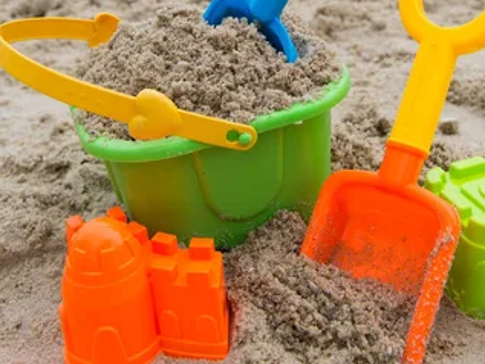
depth to the orange shovel blade seen at x=387, y=243 (millimetres): 1052
the green plastic bucket seen at x=222, y=175 depth (from camera) (millimetres): 1045
range to point x=144, y=43 (millimetres): 1090
distance from camera to point x=28, y=175 (millimetres): 1197
camera-to-point x=471, y=273 distance (millimetres): 1028
Euclidean distance the green plastic bucket seen at x=222, y=175 to the orange shovel blade seen at x=387, y=243 (millimetres): 124
